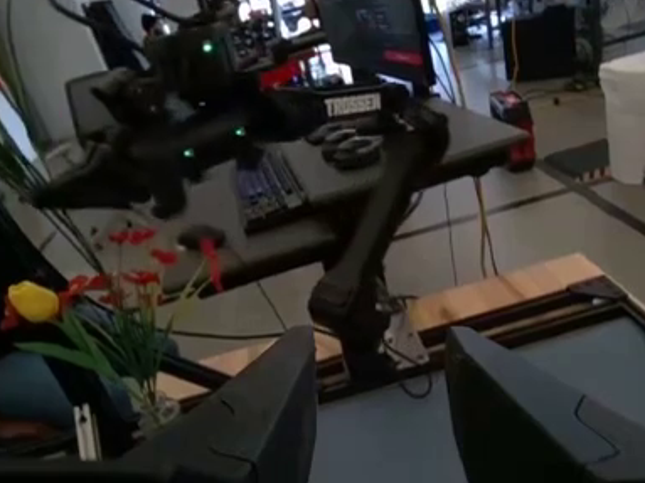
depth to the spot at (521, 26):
4736 millimeters
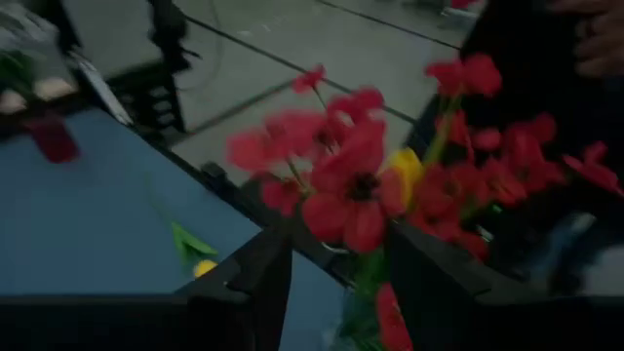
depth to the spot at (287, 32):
3272 millimeters
